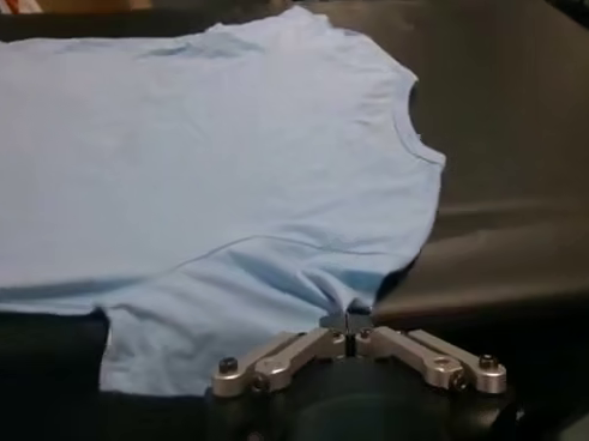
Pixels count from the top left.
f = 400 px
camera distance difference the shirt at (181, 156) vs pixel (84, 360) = 5.2 inches.
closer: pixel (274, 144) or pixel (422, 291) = Pixel (422, 291).
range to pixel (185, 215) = 13.0 inches.
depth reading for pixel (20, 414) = 9.8 inches.
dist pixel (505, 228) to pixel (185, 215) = 10.1 inches.
